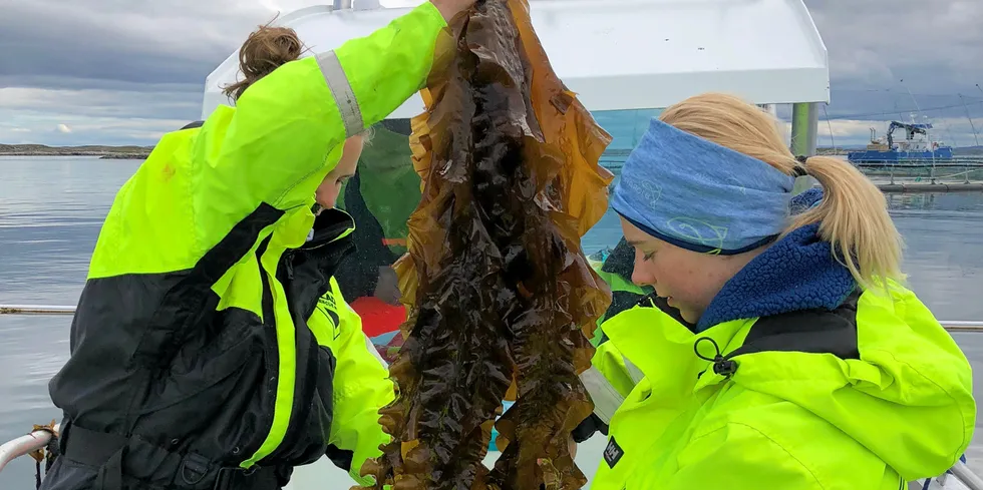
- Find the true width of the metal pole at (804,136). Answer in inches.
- 1.9 in, roughly.
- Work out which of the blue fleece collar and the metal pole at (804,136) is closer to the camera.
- I'd say the blue fleece collar.
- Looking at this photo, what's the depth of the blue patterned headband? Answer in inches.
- Depth: 36.0 in.
